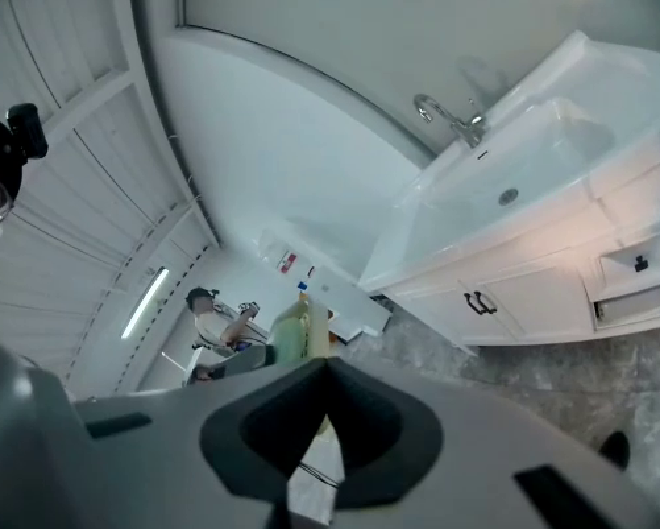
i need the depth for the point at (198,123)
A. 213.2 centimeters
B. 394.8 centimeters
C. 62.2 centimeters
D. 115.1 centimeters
D
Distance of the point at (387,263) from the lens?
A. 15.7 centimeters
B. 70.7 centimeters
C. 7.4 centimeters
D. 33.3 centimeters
B
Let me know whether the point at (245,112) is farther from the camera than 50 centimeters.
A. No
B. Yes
B
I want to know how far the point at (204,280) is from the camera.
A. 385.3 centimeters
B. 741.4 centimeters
A
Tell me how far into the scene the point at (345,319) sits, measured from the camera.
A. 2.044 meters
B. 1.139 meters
A
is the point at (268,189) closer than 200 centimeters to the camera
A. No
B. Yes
B
